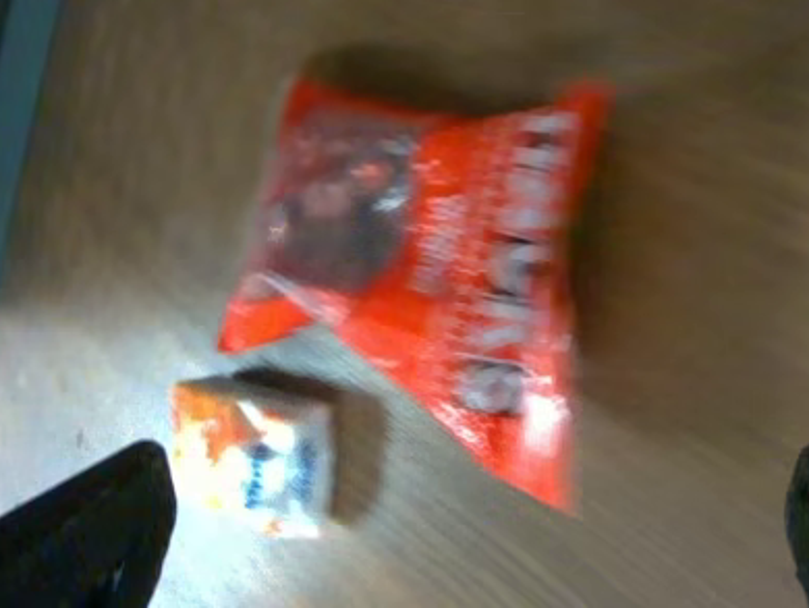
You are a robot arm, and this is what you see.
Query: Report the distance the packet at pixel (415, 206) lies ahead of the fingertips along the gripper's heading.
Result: about 0.116m
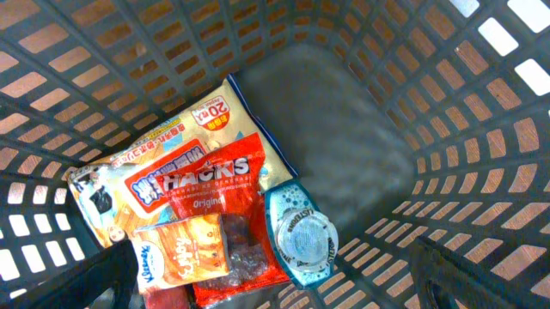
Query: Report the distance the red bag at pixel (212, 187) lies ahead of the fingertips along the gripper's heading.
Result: about 0.154m
